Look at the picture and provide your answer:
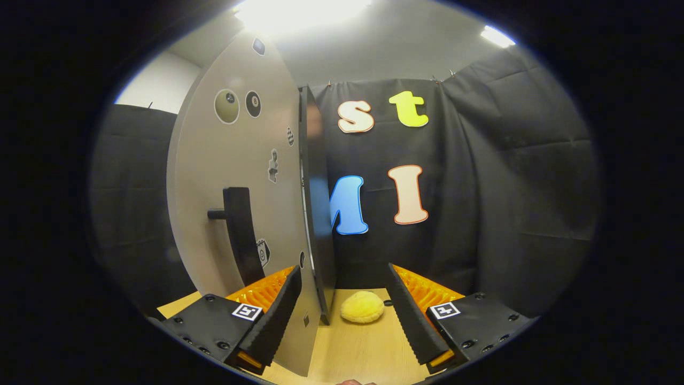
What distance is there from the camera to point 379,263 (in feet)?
2.665

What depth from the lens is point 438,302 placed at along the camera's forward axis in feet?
0.252

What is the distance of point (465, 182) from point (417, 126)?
1.288ft

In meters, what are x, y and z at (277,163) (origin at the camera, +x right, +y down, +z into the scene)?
(-0.129, -0.075, 0.300)

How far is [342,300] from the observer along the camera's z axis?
2.211 ft

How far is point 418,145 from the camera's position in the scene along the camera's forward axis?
2.505 ft

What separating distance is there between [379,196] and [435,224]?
0.317m

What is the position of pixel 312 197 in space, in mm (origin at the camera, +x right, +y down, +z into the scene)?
(-90, -7, 443)

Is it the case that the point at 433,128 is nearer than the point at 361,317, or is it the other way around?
the point at 361,317

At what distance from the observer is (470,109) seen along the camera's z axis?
57.3cm

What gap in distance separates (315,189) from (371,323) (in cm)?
59.0

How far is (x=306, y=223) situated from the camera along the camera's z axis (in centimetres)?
43.1

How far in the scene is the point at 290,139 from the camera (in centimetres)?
36.5

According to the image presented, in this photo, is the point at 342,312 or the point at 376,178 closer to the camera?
the point at 342,312

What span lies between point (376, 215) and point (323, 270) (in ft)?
1.350

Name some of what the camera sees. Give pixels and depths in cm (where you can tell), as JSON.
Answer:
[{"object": "soft yellow fluffy slipper", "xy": [362, 307], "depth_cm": 51.9}, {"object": "short stub", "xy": [217, 214]}, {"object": "light wooden worktop", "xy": [352, 347]}]

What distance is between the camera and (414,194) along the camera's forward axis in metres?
0.774

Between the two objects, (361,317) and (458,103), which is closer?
(361,317)
